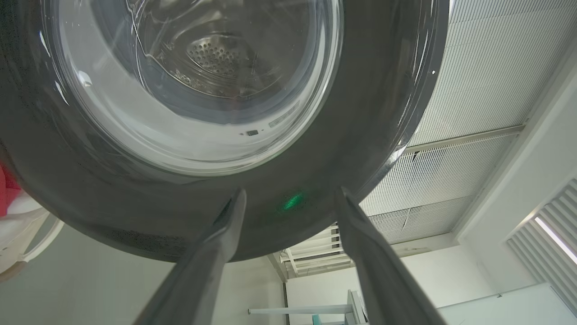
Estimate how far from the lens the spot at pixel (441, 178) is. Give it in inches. 86.4
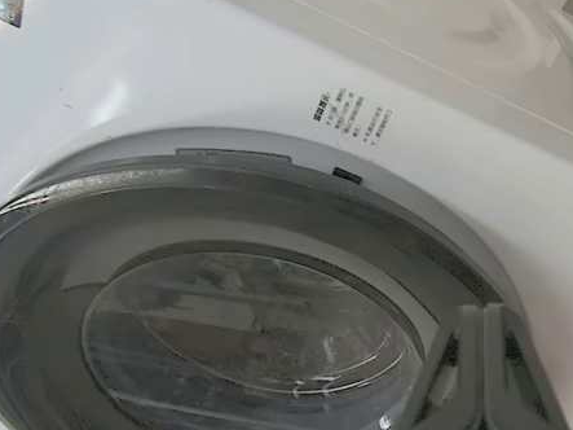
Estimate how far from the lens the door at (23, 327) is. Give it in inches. 21.1
